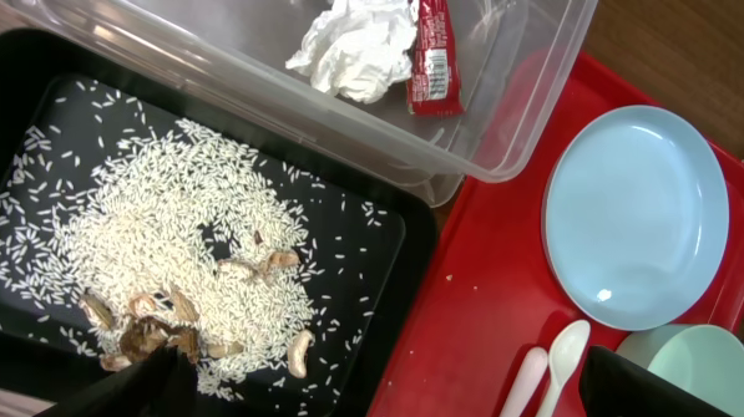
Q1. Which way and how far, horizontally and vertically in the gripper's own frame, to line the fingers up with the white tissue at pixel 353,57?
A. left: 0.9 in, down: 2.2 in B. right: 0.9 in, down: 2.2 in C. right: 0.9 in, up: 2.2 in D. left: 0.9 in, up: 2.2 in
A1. D.

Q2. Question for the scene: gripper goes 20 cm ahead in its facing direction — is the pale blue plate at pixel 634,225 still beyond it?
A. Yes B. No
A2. A.

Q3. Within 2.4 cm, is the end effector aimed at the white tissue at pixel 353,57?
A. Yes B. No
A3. B.

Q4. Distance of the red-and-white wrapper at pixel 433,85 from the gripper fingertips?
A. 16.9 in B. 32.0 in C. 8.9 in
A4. C.

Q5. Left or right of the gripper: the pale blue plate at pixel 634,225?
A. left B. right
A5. B.

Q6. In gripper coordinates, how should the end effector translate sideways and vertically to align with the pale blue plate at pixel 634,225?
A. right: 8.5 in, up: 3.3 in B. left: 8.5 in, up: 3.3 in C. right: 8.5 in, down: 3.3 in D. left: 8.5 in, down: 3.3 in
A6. C.

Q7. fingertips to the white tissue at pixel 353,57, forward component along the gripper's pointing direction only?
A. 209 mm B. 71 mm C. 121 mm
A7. A.

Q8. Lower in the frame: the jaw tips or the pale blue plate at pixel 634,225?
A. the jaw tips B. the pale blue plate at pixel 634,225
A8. A.

